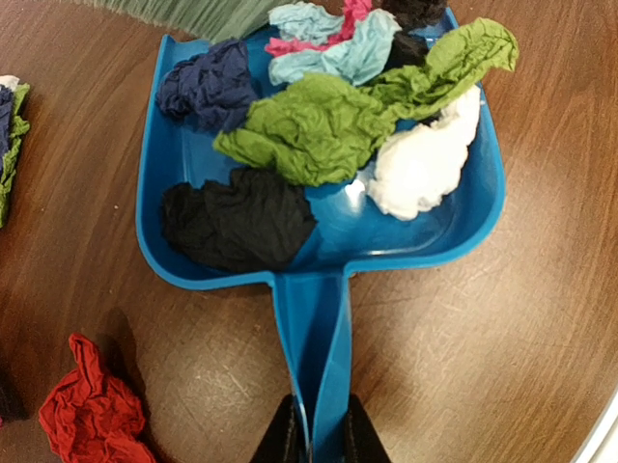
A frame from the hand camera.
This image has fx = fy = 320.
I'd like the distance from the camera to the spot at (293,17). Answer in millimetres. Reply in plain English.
The distance from the camera to the spot at (293,17) is 93 mm.
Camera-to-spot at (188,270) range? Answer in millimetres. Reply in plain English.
In this image, the depth of the spot at (188,270) is roughly 96 mm.
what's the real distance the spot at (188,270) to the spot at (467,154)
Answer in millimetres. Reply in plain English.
In the real scene, the spot at (188,270) and the spot at (467,154) are separated by 98 mm, point to point.
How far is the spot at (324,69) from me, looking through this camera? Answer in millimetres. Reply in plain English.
The distance from the camera to the spot at (324,69) is 93 mm.
